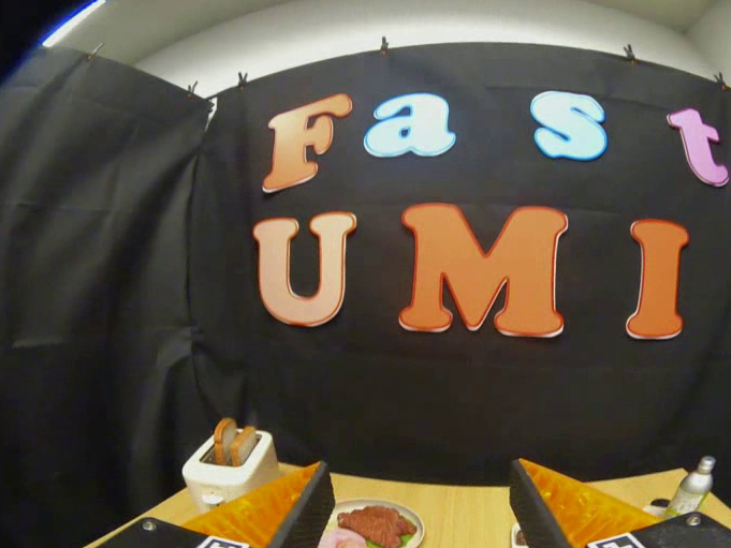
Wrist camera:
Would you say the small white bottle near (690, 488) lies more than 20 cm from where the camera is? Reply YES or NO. YES
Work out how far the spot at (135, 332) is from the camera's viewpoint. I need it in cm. 81.2
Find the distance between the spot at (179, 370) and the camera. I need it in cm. 88.3
